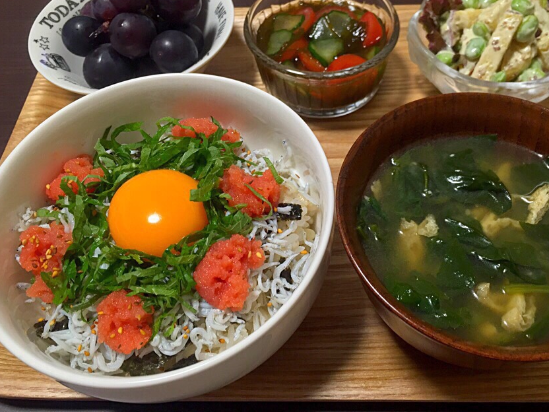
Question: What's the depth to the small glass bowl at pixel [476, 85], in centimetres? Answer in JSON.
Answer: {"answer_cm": 34.1}

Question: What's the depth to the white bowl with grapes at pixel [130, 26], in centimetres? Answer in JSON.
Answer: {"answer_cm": 33.5}

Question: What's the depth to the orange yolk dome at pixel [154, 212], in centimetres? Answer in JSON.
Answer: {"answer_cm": 27.4}

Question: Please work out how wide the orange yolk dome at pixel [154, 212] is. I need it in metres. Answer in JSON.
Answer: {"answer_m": 0.042}

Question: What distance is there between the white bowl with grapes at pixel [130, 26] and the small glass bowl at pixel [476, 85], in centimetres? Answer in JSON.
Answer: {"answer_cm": 18.5}

